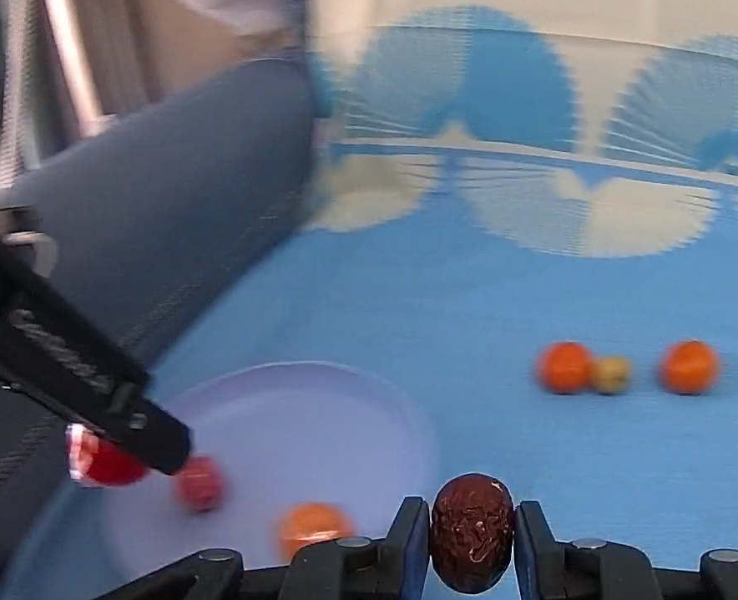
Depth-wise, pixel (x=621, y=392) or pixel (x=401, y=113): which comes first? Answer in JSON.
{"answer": "pixel (x=621, y=392)"}

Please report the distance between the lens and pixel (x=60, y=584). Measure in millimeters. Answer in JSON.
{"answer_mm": 324}

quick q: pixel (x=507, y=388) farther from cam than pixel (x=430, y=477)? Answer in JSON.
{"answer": true}

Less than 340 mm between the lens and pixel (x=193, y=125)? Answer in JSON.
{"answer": false}

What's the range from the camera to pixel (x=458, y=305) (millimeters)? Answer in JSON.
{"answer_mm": 517}

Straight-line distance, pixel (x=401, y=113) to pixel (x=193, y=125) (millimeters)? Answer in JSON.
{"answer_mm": 241}

